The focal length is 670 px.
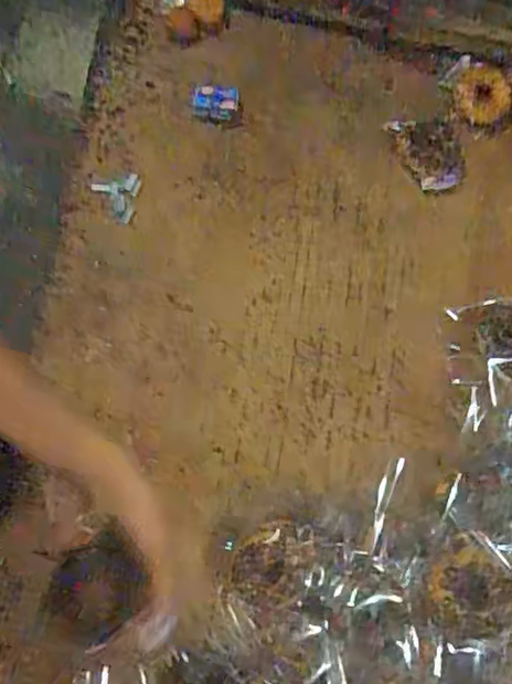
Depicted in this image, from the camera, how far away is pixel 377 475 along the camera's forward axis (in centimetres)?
83.6

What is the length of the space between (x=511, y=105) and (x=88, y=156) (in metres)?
0.598

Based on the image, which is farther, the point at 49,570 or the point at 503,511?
the point at 503,511

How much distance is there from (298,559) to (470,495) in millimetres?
229

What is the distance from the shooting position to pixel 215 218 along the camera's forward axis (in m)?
0.950

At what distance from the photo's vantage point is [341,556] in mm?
771

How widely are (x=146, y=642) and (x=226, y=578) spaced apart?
0.818 ft

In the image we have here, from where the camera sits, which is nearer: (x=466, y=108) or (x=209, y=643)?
(x=209, y=643)

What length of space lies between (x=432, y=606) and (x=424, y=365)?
0.310 metres

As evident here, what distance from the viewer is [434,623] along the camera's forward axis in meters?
0.747

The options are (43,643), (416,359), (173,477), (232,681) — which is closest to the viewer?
(43,643)

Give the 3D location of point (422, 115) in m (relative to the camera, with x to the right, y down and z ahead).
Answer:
(0.226, -0.306, 0.957)

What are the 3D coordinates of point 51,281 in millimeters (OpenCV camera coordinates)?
(-271, -79, 888)

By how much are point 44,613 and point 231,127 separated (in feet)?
2.271

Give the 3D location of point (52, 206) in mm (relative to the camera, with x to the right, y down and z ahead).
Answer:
(-268, -177, 892)

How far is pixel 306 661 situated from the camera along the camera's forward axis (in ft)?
2.429

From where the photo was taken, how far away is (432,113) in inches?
37.84

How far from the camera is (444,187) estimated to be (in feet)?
3.192

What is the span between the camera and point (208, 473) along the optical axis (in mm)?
823

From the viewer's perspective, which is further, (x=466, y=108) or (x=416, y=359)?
(x=466, y=108)

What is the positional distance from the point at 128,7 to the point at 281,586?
30.33 inches

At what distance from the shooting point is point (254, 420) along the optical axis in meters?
0.856

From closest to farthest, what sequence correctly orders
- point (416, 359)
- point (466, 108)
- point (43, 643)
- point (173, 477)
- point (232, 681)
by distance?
point (43, 643) < point (232, 681) < point (173, 477) < point (416, 359) < point (466, 108)
